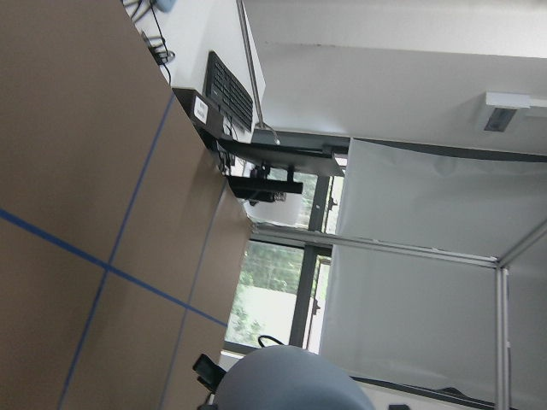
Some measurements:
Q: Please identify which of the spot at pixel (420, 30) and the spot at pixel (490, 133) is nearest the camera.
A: spot at pixel (420, 30)
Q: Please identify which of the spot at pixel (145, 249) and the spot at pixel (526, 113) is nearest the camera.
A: spot at pixel (145, 249)
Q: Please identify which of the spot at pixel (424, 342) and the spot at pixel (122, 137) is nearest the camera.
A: spot at pixel (122, 137)
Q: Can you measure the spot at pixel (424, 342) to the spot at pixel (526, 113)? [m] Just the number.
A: 1.50
